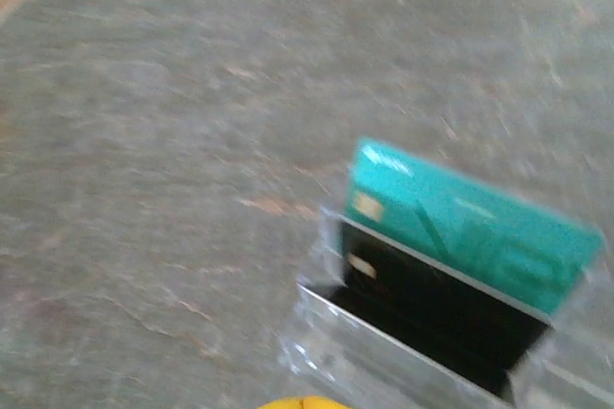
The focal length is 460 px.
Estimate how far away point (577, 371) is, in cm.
23.0
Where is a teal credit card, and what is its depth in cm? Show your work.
Position in the image: (530, 252)
Opposite edges: (349, 182), (582, 275)
Span in the image = sqrt((582 - 349)^2 + (275 - 182)^2) = 251 px
Real span ≈ 9.1 cm
Distance from the camera = focal length * real span / span in the image = 460 * 9.1 / 251 = 16.7 cm
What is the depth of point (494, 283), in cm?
17.1
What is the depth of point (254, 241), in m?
0.299
